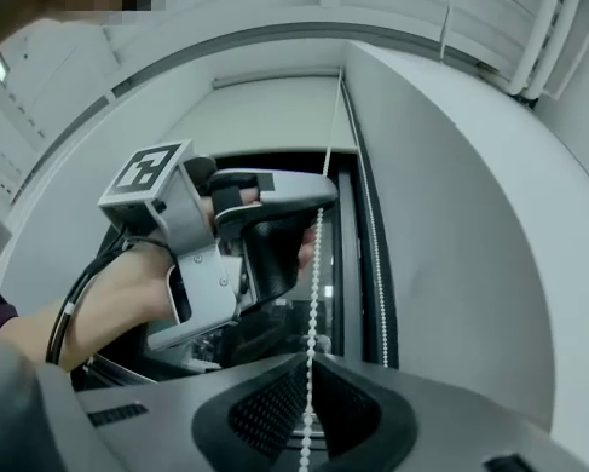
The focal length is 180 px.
- the pale sheet near 258,118 depth estimate (centimetres): 63.1
- estimated 3D distance, the pale sheet near 258,118 to the spot at 304,197 (centimetres): 64.6
- sensor-to-spot at 205,178 distance (centimetres): 14.1
- estimated 3D distance, the spot at 429,108 to the spot at 282,177 (centimetres): 22.8
